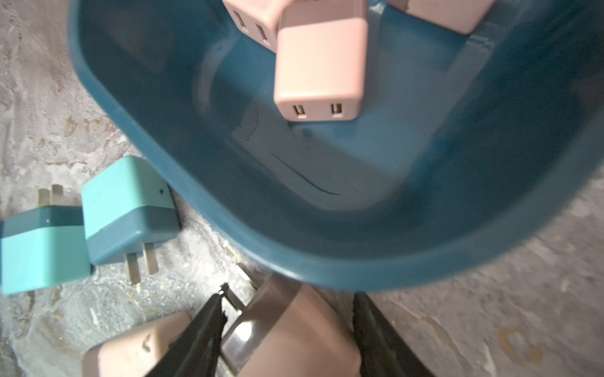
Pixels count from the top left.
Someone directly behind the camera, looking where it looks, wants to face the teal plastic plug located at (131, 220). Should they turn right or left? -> left
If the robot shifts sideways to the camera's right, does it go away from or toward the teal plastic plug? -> away from
